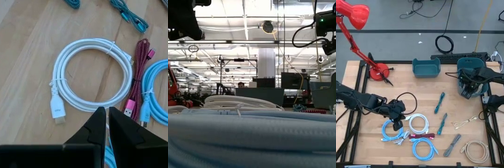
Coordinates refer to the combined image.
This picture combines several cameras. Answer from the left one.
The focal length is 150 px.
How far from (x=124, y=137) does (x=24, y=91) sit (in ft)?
0.65

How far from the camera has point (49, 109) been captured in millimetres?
236

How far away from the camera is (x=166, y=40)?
32.1 cm

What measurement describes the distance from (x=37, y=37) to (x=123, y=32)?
163 mm

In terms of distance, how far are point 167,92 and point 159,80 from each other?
0.03 metres

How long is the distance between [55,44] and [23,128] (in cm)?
14.3

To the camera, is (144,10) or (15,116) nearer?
(15,116)

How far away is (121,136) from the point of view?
74 millimetres

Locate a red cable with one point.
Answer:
[140, 80]

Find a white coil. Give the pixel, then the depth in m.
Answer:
(88, 74), 0.263 m

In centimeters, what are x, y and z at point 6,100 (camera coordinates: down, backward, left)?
(2.4, -22.5, 11.2)

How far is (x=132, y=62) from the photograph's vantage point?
11.15 inches

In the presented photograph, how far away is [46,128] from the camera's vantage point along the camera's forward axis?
0.751 feet

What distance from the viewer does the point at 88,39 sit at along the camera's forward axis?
261 mm

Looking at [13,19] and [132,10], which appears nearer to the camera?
[13,19]

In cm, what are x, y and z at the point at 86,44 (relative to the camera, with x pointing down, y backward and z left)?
(-6.7, -26.2, -0.5)

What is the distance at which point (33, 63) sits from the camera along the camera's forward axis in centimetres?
24.6

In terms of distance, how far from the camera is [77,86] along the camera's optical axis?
0.25 meters

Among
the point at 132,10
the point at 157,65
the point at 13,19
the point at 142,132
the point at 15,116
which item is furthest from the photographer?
the point at 132,10
